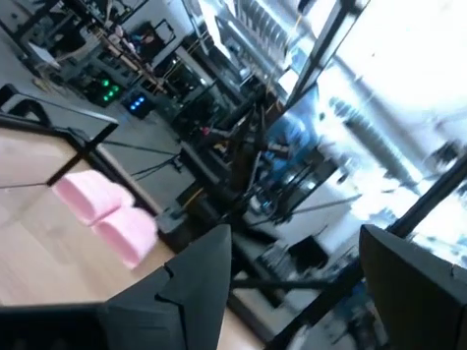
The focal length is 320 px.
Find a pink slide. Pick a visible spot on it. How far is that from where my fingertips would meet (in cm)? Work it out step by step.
Where the fingertips would meet: pixel (296, 236), depth: about 11.0 cm
Pink slide: pixel (128, 227), depth: about 56.0 cm
Forward = object depth - fingertip depth = 56.0 - 11.0 = 45.0 cm
Right of the fingertips: about -25.6 cm
Down from the fingertips: about 6.4 cm
Distance = sqrt(forward^2 + right^2 + down^2) = sqrt(45.0^2 + (-25.6)^2 + 6.4^2) = 52.2 cm
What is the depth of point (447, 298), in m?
0.06
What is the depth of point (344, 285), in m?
0.79
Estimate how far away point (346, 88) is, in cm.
391.4
